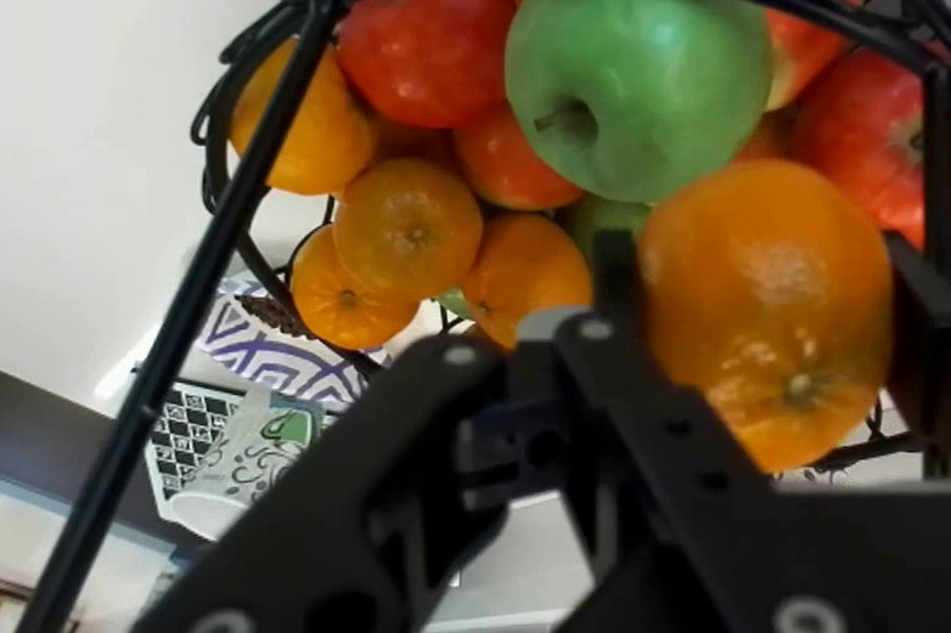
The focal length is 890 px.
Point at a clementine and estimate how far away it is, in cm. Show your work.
Location: (771, 329)
Opposite edges: (672, 197), (875, 402)
Size in the image = sqrt((875 - 672)**2 + (402 - 197)**2) = 289 px
Real size ~ 4.8 cm
Depth = focal length * real size / size in the image = 890 * 4.8 / 289 = 14.8 cm
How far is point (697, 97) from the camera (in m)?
0.22
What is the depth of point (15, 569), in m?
1.90
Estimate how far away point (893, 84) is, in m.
0.27
